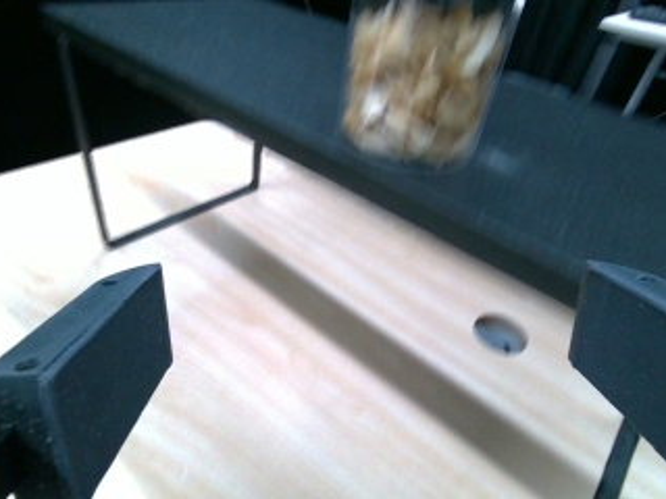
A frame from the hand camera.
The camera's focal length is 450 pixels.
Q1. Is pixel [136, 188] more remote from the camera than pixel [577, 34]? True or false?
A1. false

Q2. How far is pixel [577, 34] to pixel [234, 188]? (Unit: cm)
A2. ~220.0 centimetres

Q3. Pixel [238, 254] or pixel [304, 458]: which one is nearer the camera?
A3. pixel [304, 458]

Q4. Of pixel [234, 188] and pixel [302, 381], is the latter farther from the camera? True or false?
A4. false

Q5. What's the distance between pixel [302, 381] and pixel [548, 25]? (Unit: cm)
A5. ~241.2 centimetres

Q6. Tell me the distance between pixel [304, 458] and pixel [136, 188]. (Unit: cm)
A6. ~35.7 centimetres

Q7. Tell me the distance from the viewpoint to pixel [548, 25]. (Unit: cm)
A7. ~216.4 centimetres

